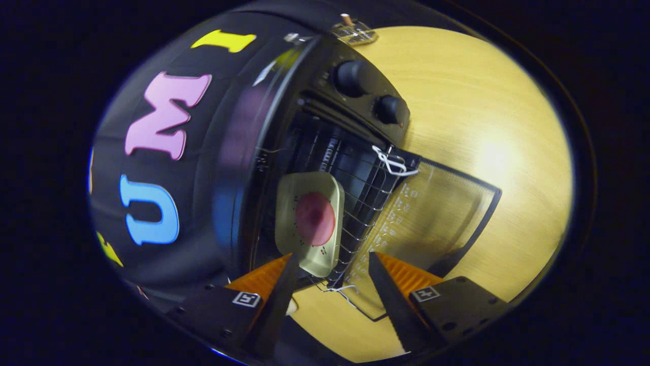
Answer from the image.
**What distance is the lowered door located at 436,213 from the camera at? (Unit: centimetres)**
About 18.3cm from the camera.

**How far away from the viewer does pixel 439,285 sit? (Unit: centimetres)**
It's 6.5cm away.

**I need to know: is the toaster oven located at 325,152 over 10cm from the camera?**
Yes

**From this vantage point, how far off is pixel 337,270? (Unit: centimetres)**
It's roughly 22.2cm from the lens.

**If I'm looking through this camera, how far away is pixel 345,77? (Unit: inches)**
Maybe 3.6in.

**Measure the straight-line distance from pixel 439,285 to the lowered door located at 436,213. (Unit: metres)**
About 0.143m apart.

